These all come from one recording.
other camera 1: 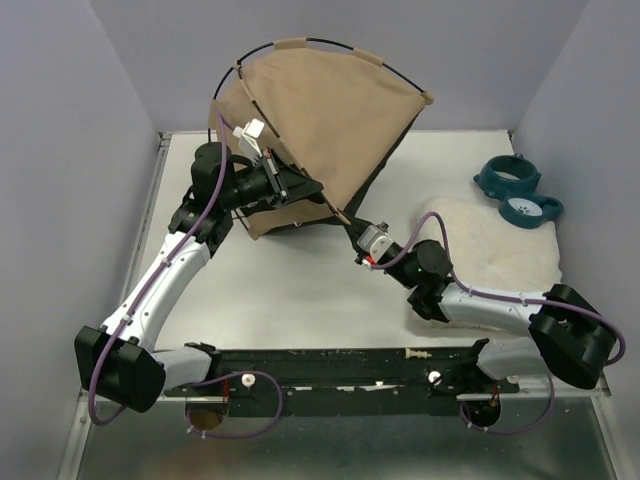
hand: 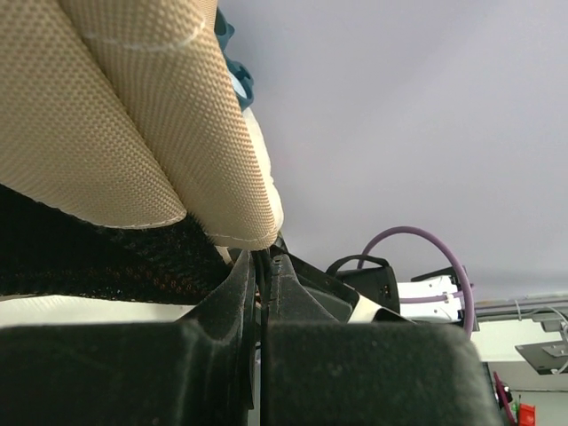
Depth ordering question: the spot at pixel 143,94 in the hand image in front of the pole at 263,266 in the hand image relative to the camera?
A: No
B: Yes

B

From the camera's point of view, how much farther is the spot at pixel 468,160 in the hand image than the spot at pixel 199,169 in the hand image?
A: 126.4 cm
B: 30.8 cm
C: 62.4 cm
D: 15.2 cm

C

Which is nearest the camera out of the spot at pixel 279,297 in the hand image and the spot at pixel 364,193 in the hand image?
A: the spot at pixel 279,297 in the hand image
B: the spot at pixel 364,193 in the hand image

A

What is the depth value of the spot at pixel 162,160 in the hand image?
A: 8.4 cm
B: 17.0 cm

A

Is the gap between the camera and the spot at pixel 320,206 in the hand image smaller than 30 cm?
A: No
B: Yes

A

